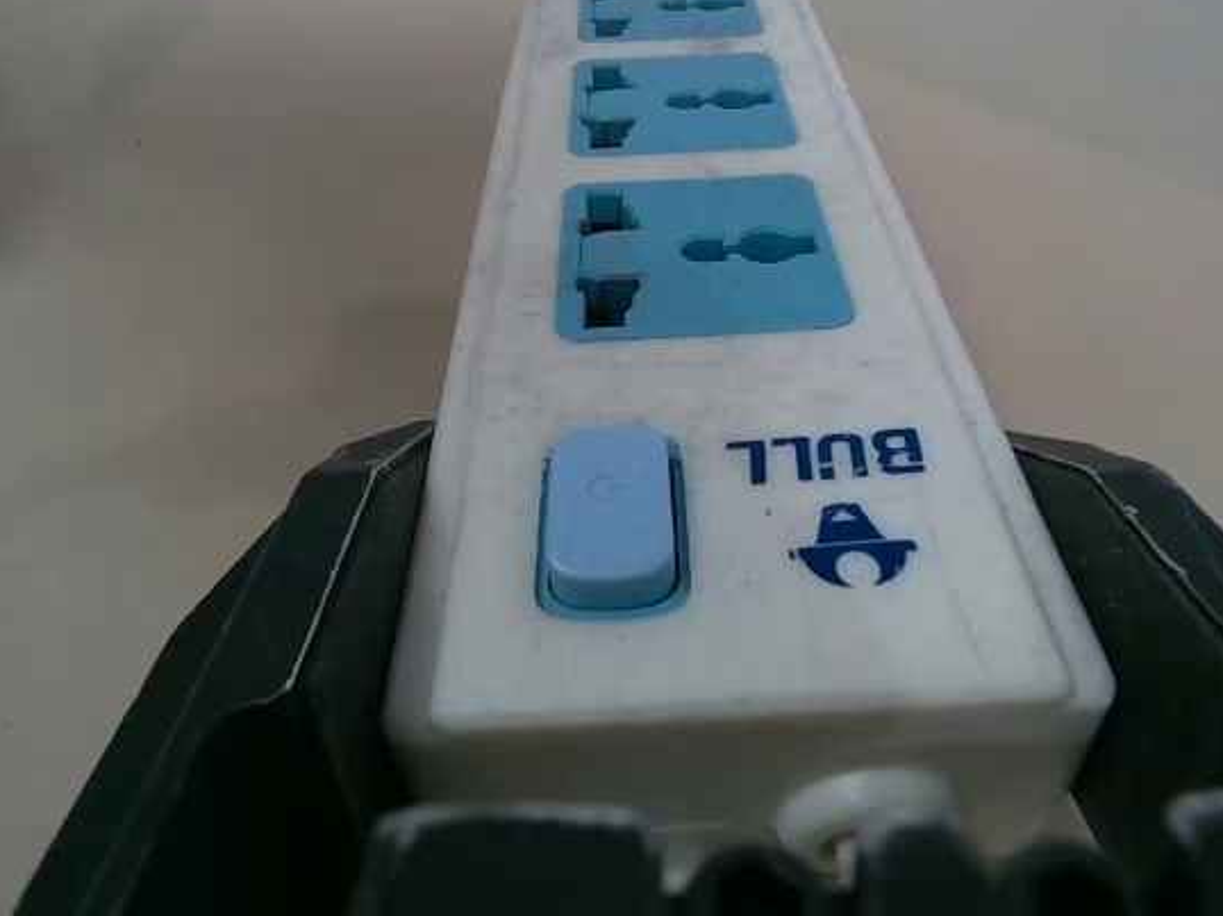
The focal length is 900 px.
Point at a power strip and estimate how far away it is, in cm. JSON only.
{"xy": [737, 587], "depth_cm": 7.0}
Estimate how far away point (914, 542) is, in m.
0.072
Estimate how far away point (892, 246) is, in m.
0.102
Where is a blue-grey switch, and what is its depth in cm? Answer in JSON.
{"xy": [608, 551], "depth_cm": 6.9}
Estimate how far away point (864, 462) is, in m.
0.078
